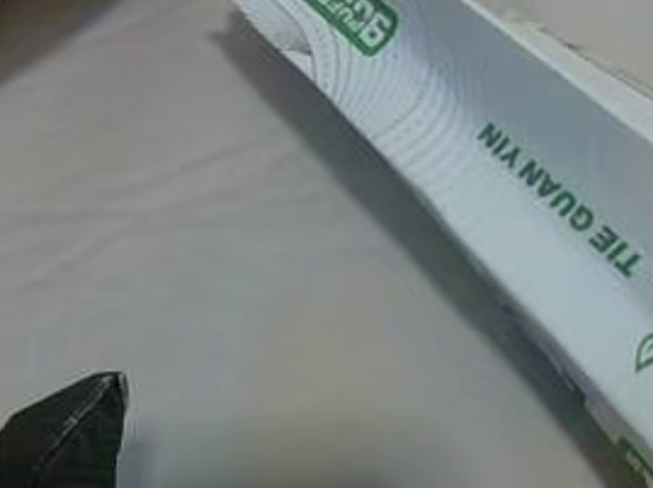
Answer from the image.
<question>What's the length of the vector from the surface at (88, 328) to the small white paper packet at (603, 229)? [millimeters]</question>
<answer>My estimate is 83 mm.</answer>
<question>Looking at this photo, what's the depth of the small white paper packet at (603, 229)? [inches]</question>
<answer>Somewhere near 4.8 in.</answer>
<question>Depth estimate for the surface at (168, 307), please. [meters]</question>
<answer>It's roughly 0.157 m from the lens.</answer>
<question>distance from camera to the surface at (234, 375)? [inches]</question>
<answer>5.7 in, roughly.</answer>
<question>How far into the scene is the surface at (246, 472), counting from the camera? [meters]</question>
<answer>Roughly 0.136 m from the viewpoint.</answer>
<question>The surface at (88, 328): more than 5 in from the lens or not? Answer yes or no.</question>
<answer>Yes</answer>
